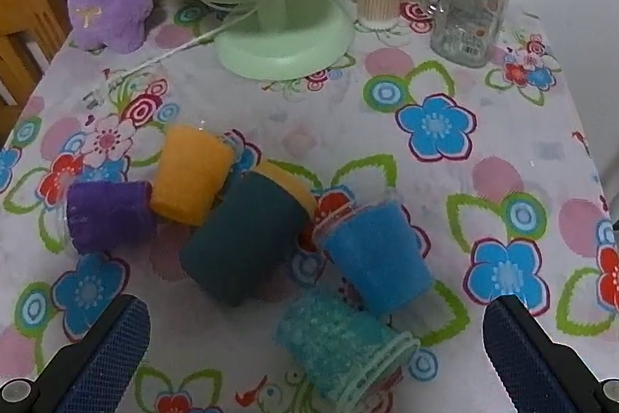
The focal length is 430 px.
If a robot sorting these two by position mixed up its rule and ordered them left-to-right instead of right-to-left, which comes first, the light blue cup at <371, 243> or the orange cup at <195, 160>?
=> the orange cup
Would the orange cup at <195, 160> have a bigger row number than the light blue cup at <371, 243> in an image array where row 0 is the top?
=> no
